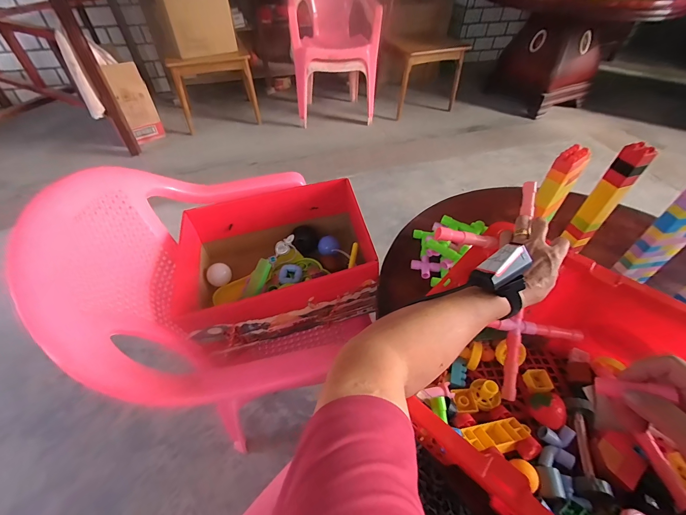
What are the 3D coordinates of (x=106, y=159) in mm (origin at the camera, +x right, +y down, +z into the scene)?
(-1313, -546, 1781)

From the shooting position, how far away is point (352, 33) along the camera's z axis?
6.158 ft

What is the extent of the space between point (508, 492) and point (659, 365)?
17.3 cm

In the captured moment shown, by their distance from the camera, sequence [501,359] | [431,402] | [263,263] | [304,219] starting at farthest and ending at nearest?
[304,219] → [263,263] → [501,359] → [431,402]

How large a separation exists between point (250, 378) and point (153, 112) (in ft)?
6.089

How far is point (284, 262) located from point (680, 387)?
2.177ft

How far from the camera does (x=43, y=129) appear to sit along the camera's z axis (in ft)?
5.909

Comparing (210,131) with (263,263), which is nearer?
(263,263)

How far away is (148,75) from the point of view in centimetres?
214.4

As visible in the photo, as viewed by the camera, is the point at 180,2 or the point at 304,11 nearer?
the point at 180,2

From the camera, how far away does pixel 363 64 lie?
1.739 metres

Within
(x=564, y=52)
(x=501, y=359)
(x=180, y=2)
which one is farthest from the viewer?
(x=564, y=52)

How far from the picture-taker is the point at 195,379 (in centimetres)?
45.0

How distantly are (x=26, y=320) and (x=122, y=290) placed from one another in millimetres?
158

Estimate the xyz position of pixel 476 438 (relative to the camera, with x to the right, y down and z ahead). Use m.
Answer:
(0.167, 0.226, 0.401)

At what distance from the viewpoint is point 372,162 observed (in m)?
1.714

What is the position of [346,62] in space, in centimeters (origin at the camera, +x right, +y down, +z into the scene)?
(1.8, -107.0, 176.1)

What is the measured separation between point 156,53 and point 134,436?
2.206m

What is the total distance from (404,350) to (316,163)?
177.3cm

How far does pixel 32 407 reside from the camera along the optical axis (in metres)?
0.945

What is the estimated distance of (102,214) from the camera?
1.841 ft

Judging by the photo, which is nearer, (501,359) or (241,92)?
(501,359)

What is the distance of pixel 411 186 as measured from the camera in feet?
5.244
